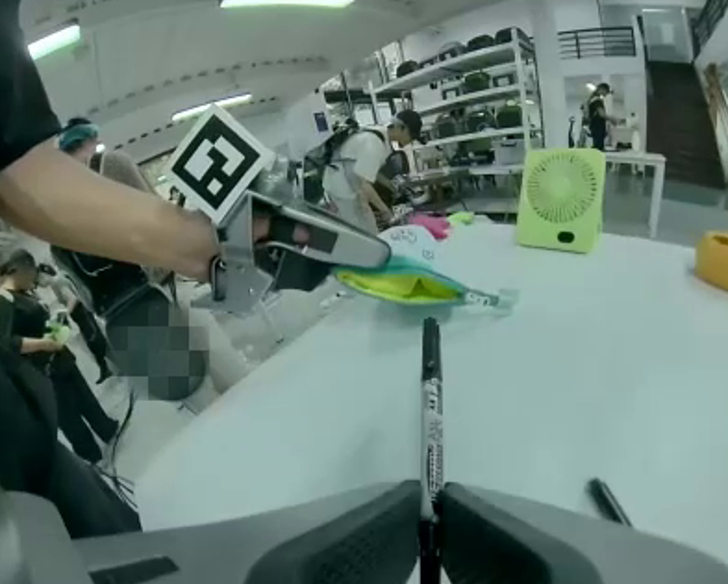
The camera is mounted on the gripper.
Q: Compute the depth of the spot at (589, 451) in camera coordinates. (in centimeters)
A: 11.7 centimeters
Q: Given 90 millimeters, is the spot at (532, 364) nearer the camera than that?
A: no
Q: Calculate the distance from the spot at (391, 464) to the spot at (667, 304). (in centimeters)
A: 32.9 centimeters
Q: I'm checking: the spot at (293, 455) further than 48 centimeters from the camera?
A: no
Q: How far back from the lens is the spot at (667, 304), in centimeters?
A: 19.4 centimeters
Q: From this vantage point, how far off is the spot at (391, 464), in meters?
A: 0.167 meters
